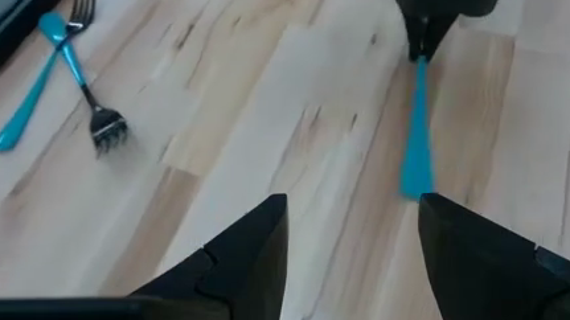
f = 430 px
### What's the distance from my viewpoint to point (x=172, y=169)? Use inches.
12 inches from the camera.

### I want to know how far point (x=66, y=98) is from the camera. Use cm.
About 35 centimeters from the camera.

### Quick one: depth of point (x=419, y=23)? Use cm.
Depth: 28 centimeters.

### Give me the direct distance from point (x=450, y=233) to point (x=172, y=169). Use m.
~0.25 meters

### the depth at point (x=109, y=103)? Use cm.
It's 34 centimeters away.

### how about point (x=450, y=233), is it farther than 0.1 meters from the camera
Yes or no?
no

